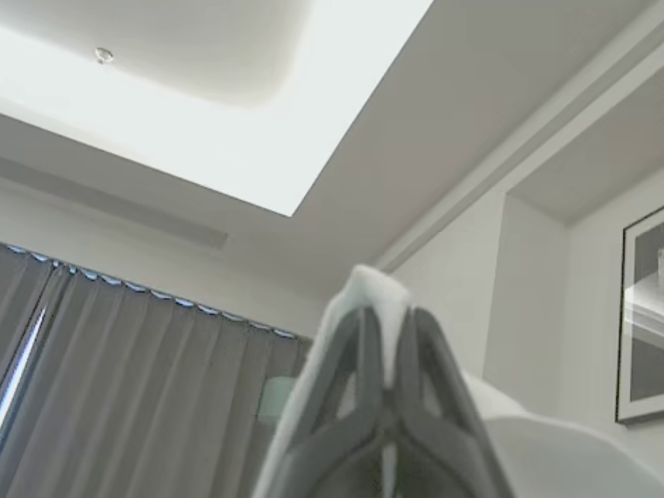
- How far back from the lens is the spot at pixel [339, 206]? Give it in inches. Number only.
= 122.1
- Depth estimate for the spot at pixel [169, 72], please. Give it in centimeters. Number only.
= 271.8
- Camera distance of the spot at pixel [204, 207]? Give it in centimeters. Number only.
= 342.8
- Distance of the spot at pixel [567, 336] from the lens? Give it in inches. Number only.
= 85.5
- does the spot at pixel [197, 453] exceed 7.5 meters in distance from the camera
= No
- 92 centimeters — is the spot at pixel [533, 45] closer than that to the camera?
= No
